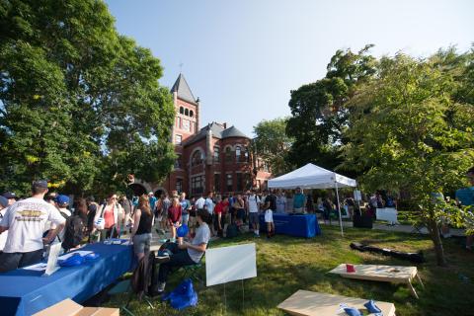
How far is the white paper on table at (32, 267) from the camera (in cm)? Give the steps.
Endpoints: (21, 268), (45, 268)
Real span ≈ 36.1 cm
Span in the image = 45 - 21 = 24 px
Focal length ≈ 240 px
Depth = focal length · real span / span in the image = 240 · 36.1 / 24 = 361.0 cm
